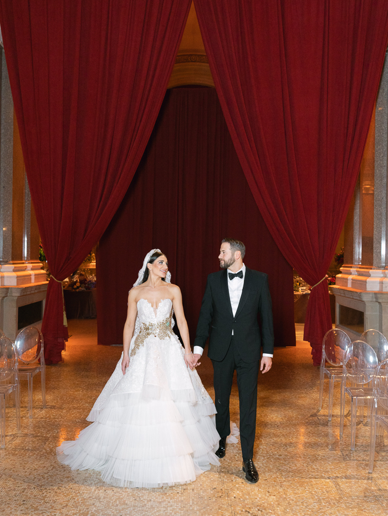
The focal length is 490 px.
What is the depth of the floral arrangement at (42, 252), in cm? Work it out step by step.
Edges: (40, 243), (44, 261)
Real size ≈ 40.4 cm
Size in pixels = √((44 - 40)² + (261 - 243)²) = 18 px
Depth = focal length × real size / size in pixels = 490 × 40.4 / 18 = 1099.8 cm
